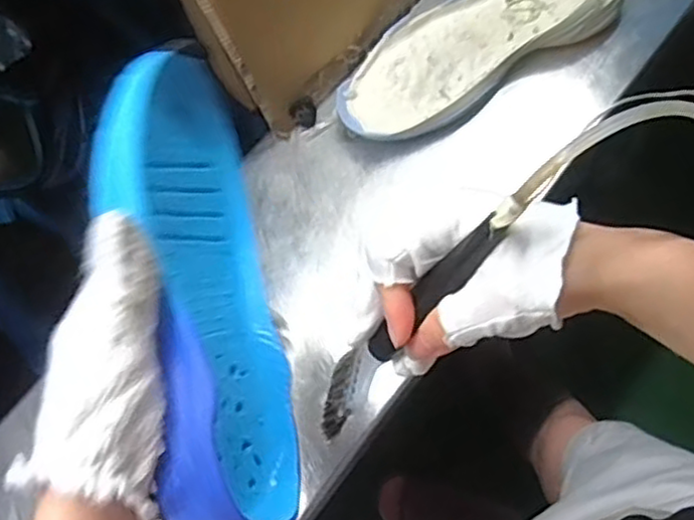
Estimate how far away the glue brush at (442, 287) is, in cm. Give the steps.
Edges: (568, 145), (322, 433)
Physical span parallel to the image plane ≈ 17.5 cm
Span in the image = √((568 - 322)² + (433 - 145)²) = 379 px
Focal length ≈ 700 px
Distance from the camera = focal length × physical span / span in the image = 700 × 17.5 / 379 = 32.3 cm
